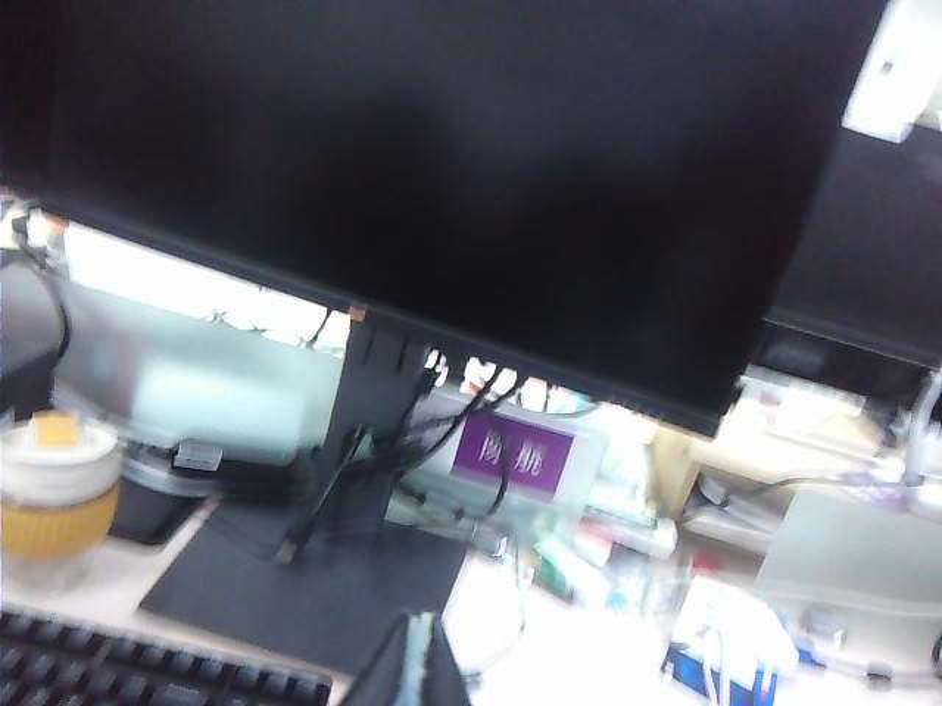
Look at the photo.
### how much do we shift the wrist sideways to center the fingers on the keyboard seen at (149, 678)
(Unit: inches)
Probably 8.1 in to the left.

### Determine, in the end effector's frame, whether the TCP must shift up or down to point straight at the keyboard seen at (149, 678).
Go down.

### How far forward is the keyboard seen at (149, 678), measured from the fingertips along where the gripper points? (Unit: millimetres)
About 208 mm, forward only.

